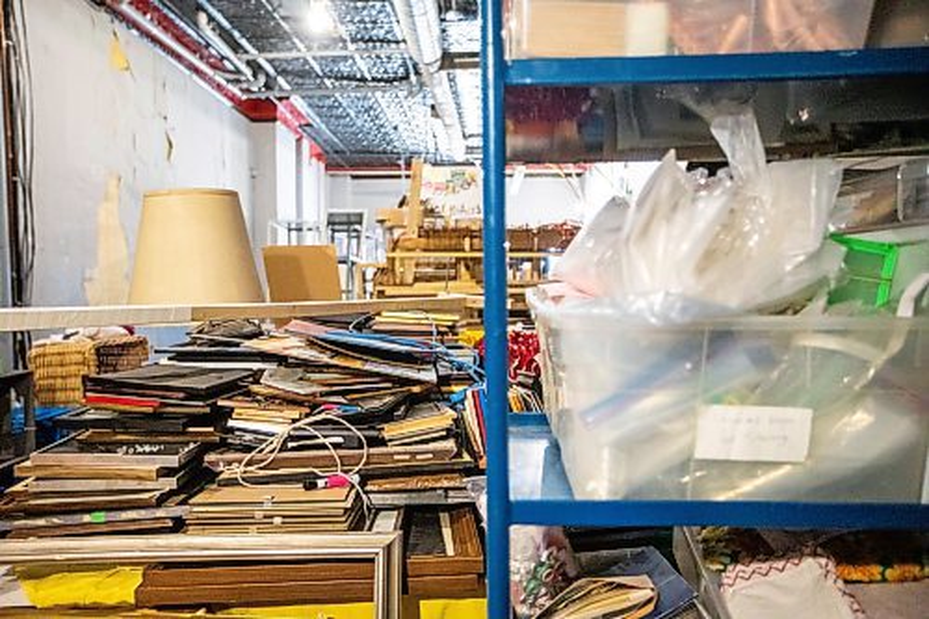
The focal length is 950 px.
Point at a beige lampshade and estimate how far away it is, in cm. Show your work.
Location: (194, 251)
Edges: (140, 225), (261, 283)
Size in pixels = √((261 − 140)² + (283 − 225)²) = 134 px
Actual size ≈ 32.4 cm
Distance = focal length × actual size / size in pixels = 950 × 32.4 / 134 = 229.7 cm
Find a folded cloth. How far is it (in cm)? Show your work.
Location: (788, 590)
Edges: (721, 586), (857, 601)
Size in pixels = √((857 − 721)² + (601 − 586)²) = 137 px
Actual size ≈ 22.5 cm
Distance = focal length × actual size / size in pixels = 950 × 22.5 / 137 = 156.0 cm
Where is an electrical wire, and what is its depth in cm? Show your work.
Location: (279, 445)
Edges: (233, 465), (366, 458)
Size in pixels = √((366 − 233)² + (465 − 458)²) = 133 px
Actual size ≈ 30.8 cm
Distance = focal length × actual size / size in pixels = 950 × 30.8 / 133 = 220.0 cm
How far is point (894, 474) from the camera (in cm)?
143.0
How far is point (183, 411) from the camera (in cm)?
222.2
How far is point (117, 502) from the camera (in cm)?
207.7
